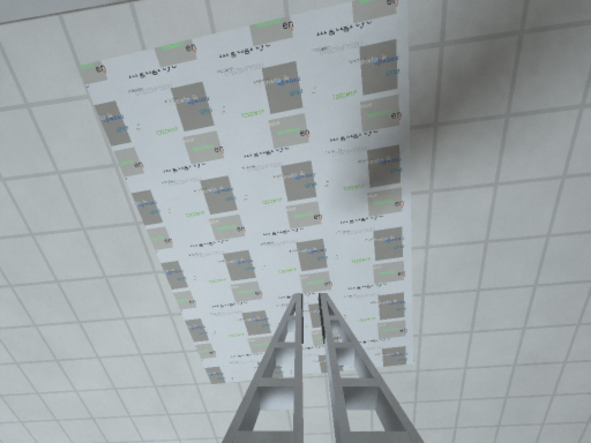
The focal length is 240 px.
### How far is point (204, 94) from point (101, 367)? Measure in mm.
The direct distance between point (204, 94) and point (101, 367) works out to 293 millimeters.

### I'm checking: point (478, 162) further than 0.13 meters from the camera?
Yes.

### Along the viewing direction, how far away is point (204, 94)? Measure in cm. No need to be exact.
In this image, the depth of point (204, 94) is roughly 16 centimeters.

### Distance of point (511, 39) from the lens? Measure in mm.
In camera coordinates, point (511, 39) has a depth of 143 millimeters.

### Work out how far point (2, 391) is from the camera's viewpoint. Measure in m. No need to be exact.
The estimated depth of point (2, 391) from the camera is 0.27 meters.

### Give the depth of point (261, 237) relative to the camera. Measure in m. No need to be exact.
The camera is separated from point (261, 237) by 0.19 meters.

